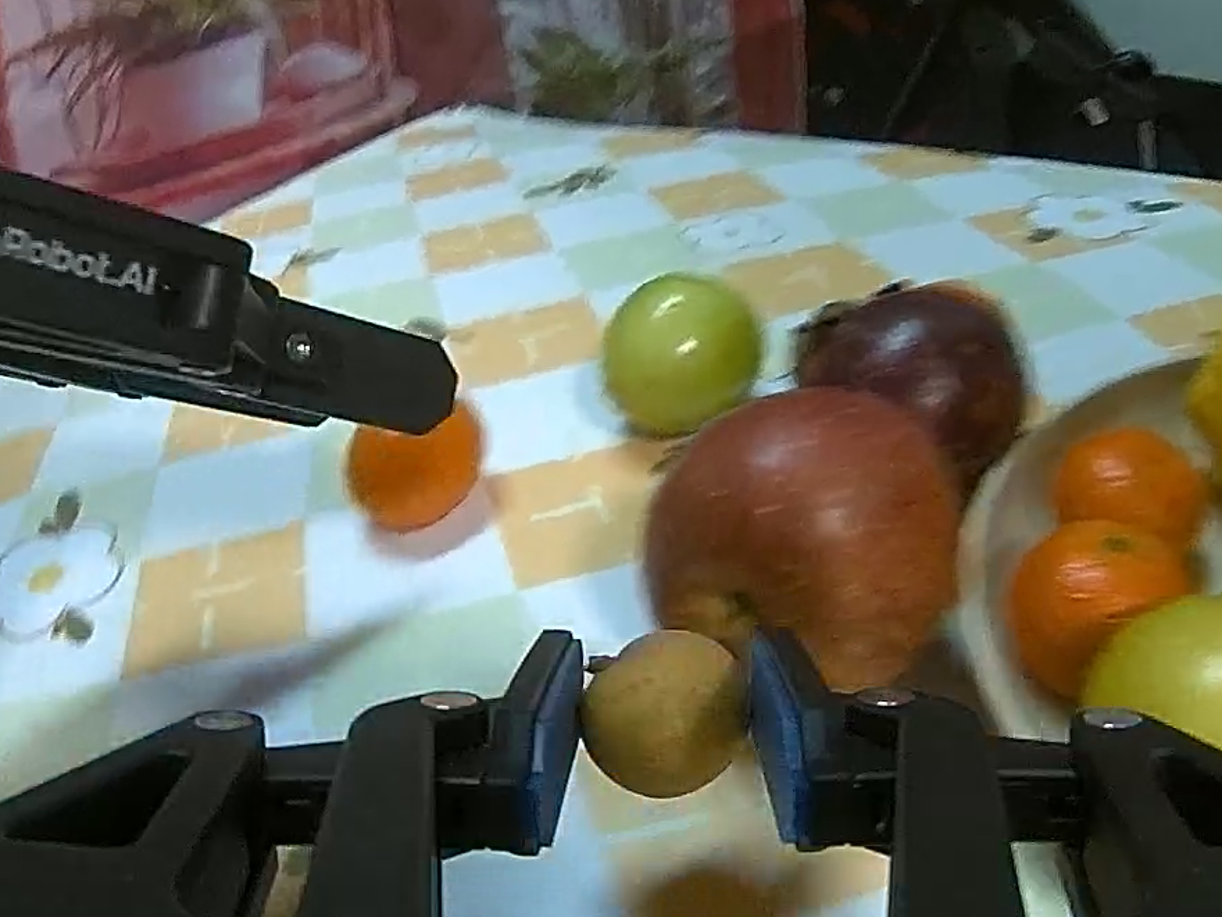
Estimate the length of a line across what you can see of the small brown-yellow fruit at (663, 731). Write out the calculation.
Real size ≈ 2.2 cm
Edges: (663, 630), (663, 799)
Size in pixels = 799 - 630 = 169 px
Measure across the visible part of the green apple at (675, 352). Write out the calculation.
Real size ≈ 4.8 cm
Edges: (605, 395), (751, 307)
Size in pixels = √((751 - 605)² + (395 - 307)²) = 170 px
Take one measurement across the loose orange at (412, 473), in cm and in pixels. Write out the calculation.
Real size ≈ 3.8 cm
Edges: (349, 492), (484, 452)
Size in pixels = √((484 - 349)² + (492 - 452)²) = 141 px
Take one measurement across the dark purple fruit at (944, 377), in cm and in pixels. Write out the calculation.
Real size ≈ 5.4 cm
Edges: (838, 303), (1021, 430)
Size in pixels = √((1021 - 838)² + (430 - 303)²) = 223 px
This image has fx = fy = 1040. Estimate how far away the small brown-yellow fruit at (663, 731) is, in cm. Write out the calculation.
Distance = focal length × real size / size in pixels = 1040 × 2.2 / 169 = 13.5 cm
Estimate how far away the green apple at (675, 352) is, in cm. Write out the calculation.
Distance = focal length × real size / size in pixels = 1040 × 4.8 / 170 = 29.4 cm
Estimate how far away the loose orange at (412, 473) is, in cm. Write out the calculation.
Distance = focal length × real size / size in pixels = 1040 × 3.8 / 141 = 28.0 cm
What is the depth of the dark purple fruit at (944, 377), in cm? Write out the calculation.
Distance = focal length × real size / size in pixels = 1040 × 5.4 / 223 = 25.2 cm
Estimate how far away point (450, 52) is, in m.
1.02
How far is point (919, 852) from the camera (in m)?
0.07
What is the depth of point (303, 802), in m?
0.09
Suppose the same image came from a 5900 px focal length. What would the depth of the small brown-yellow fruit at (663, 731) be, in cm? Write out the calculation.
Distance = focal length × real size / size in pixels = 5900 × 2.2 / 169 = 76.8 cm
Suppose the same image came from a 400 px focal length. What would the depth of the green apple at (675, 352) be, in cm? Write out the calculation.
Distance = focal length × real size / size in pixels = 400 × 4.8 / 170 = 11.3 cm
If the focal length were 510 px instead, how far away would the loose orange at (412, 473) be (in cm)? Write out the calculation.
Distance = focal length × real size / size in pixels = 510 × 3.8 / 141 = 13.7 cm
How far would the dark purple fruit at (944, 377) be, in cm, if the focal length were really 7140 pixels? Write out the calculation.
Distance = focal length × real size / size in pixels = 7140 × 5.4 / 223 = 172.9 cm
